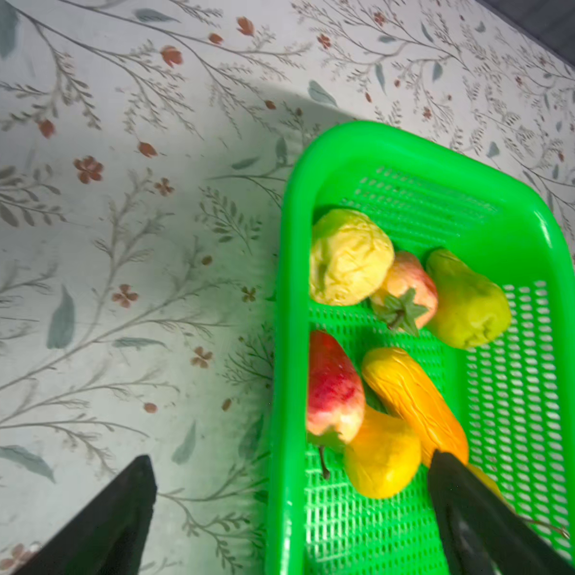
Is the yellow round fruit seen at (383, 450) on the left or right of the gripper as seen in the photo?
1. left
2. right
2
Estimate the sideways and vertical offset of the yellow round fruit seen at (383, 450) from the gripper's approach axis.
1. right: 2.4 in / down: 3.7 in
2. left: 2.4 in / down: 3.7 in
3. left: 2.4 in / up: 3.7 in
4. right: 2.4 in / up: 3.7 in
1
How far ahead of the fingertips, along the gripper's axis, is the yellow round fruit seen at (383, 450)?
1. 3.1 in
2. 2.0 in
1
